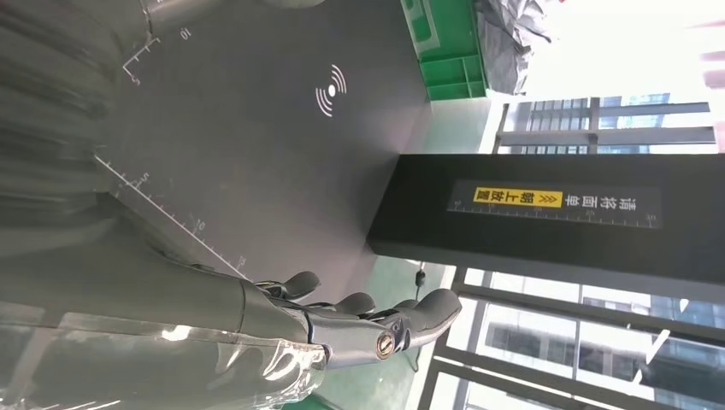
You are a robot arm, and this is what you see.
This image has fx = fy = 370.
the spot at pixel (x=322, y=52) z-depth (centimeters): 34.4
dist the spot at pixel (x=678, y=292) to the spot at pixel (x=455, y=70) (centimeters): 39.3
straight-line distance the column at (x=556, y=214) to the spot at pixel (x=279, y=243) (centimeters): 26.7
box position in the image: (x=445, y=43)
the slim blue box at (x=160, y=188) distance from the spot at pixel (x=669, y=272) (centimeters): Not in this picture
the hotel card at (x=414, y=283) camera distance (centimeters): No hotel card in view
